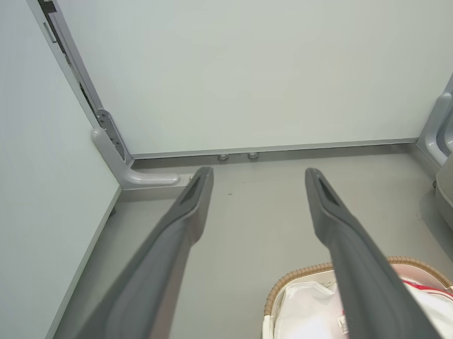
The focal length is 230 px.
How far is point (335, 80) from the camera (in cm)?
59.6
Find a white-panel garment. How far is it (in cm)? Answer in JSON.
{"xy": [224, 74], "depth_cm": 56.6}
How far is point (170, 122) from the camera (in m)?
0.642
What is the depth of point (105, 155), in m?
0.531
